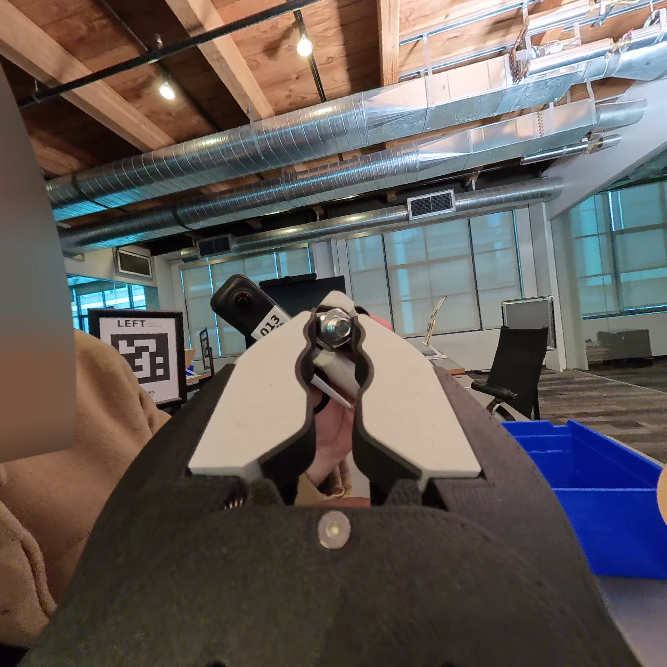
the black chair at (516, 361) depth = 122 cm
distance from the framed black-and-white marker sign at (139, 357) to the black chair at (516, 361) = 144 cm
d(the beige sleeve at (90, 469), the surface at (625, 167)) = 481 cm
the beige sleeve at (90, 469) depth value = 26 cm
the framed black-and-white marker sign at (139, 357) vs the shiny hex nut at (330, 330) nearer = The shiny hex nut
camera-nearest of the surface at (455, 147) and the surface at (328, 5) = The surface at (328, 5)
